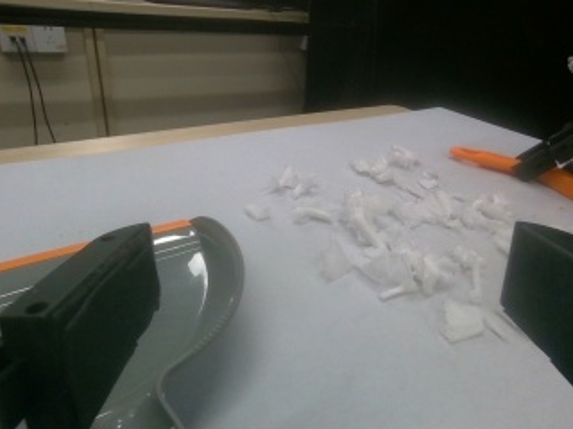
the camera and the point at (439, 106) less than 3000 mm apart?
Yep
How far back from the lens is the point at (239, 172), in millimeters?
It's roughly 384 mm from the lens.
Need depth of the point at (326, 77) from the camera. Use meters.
The point at (326, 77) sits about 1.601 m away.
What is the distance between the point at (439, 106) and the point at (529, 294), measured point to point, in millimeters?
Roughly 1213 mm in a straight line.
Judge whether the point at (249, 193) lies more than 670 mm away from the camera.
Nope
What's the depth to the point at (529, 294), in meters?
0.087 m.
